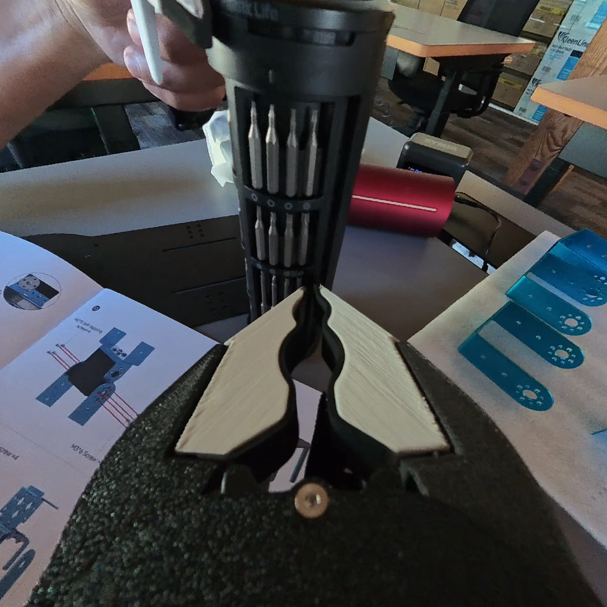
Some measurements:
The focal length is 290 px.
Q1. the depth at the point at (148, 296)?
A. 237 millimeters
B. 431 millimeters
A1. A

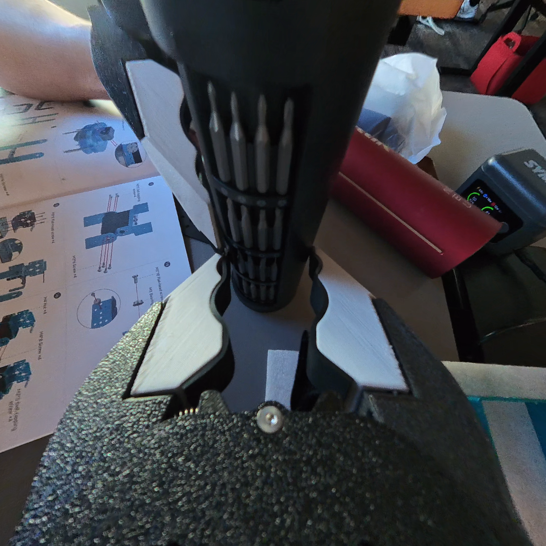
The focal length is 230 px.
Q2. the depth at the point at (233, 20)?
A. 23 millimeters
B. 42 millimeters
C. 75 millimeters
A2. B

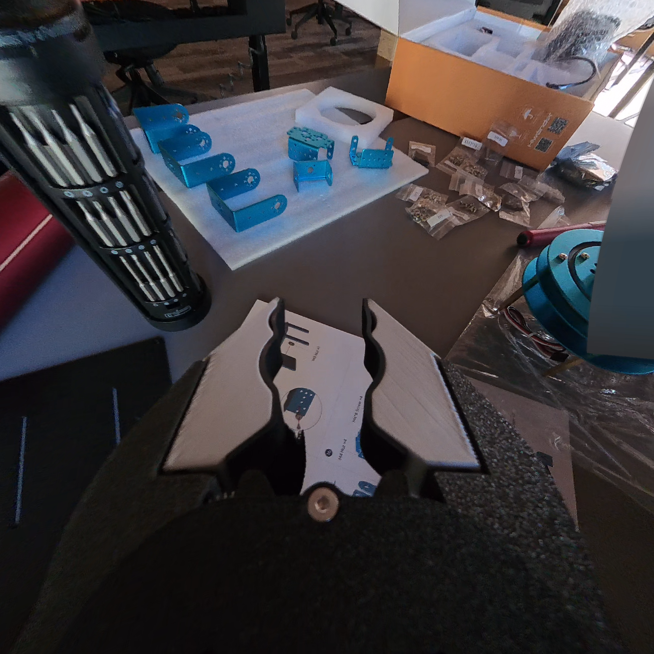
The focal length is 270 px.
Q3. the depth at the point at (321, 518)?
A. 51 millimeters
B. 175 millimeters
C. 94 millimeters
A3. A

